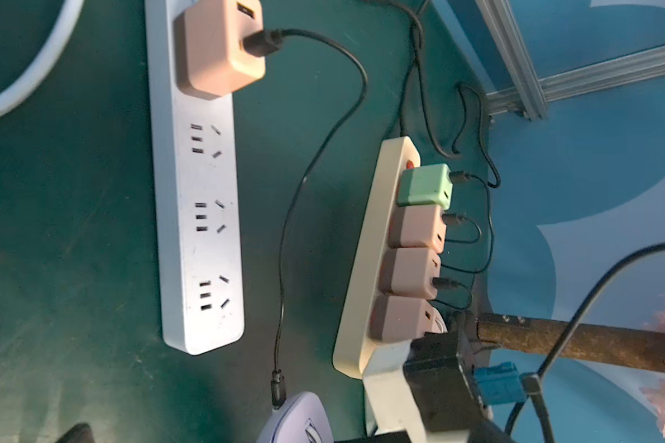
Prompt: For the beige power strip at column 397, row 156, what's the left/right correction for the gripper? I need it in inches.
Response: Right: 4.9 in.

Prompt: Do you know how far the fingertips are from the white power strip at column 200, row 263? I need it in inches.
Response: 4.9 in.

Prompt: After going 20 in forward, am I still short of the beige power strip at column 397, row 156? Answer yes or no.
Response: No.

